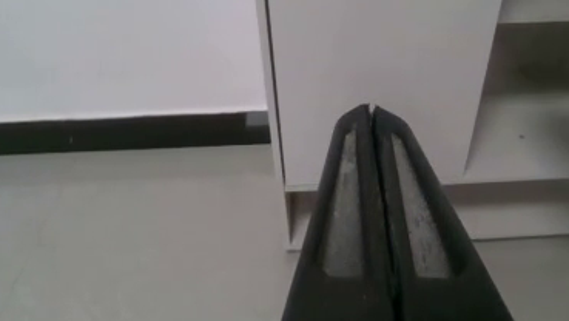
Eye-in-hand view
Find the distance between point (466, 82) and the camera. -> Approximately 48.3 centimeters.
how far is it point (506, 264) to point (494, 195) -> Approximately 10.1 centimeters.
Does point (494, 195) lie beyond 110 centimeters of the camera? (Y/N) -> N.
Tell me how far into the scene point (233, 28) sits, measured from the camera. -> Approximately 69.9 centimeters.
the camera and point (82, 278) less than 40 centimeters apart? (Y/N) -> N.
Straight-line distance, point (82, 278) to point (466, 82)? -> Approximately 52.9 centimeters.
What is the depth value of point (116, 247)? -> Approximately 70.0 centimeters.
